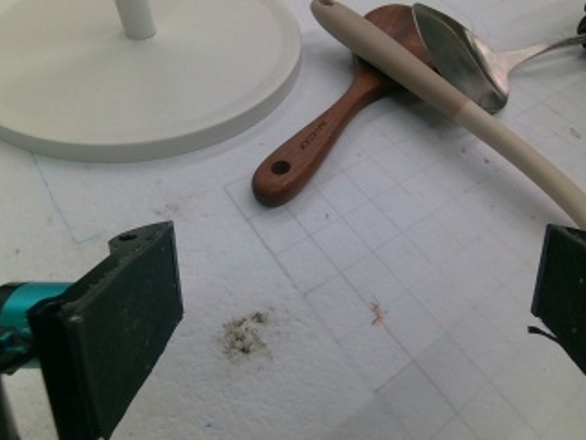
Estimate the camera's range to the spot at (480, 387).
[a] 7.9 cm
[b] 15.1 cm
[b]

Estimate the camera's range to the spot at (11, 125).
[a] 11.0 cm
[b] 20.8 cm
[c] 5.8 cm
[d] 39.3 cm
[b]

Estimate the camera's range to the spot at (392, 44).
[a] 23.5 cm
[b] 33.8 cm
[a]

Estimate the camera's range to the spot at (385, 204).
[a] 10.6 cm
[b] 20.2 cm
[b]

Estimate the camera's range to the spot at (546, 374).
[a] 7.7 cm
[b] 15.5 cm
[b]

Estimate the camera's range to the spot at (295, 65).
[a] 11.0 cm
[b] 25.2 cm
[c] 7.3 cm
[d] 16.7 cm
[b]

